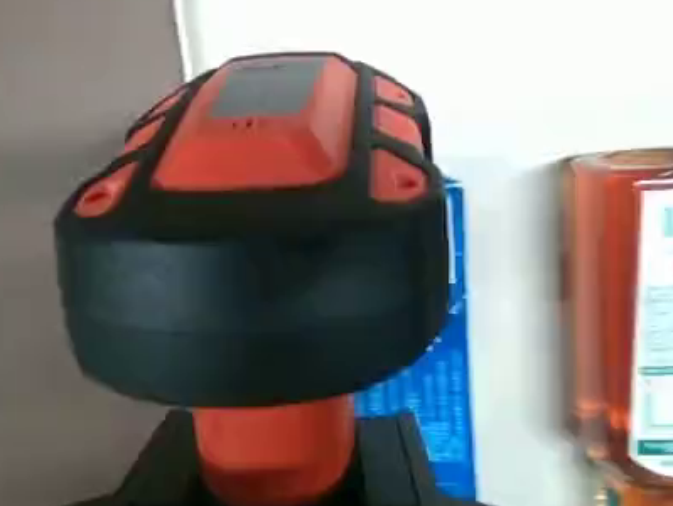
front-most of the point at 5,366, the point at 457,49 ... The point at 457,49
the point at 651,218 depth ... 237 mm
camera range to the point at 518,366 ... 316 mm
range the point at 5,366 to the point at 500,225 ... 251 mm
